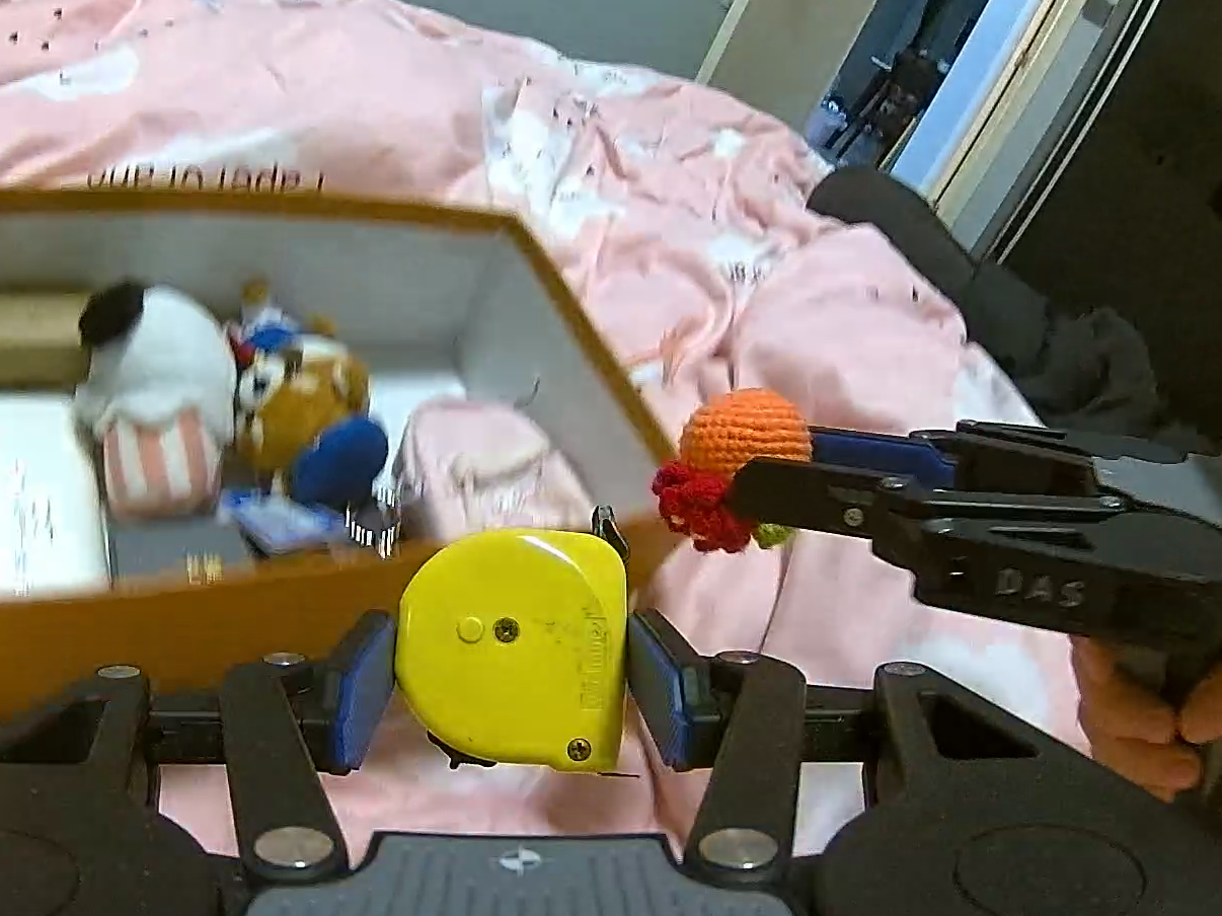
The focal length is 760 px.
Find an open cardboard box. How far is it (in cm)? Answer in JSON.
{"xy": [273, 632], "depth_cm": 23.8}
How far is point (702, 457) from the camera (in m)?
0.224
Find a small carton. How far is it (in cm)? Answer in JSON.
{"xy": [29, 338], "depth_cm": 29.2}
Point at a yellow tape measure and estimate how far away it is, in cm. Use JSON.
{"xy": [516, 647], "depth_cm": 13.9}
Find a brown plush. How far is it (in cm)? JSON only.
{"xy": [303, 399], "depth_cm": 32.9}
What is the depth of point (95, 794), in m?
0.060
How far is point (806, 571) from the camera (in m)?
0.341
